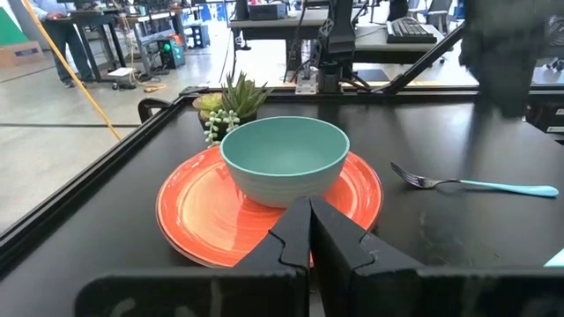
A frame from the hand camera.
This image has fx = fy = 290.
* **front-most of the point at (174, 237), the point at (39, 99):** The point at (174, 237).
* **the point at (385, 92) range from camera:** 0.668 meters.
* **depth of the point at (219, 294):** 0.035 meters.
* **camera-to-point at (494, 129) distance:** 0.518 meters.
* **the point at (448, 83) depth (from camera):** 0.708 meters.
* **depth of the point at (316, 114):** 0.615 meters.
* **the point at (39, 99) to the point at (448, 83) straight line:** 4.453 meters.
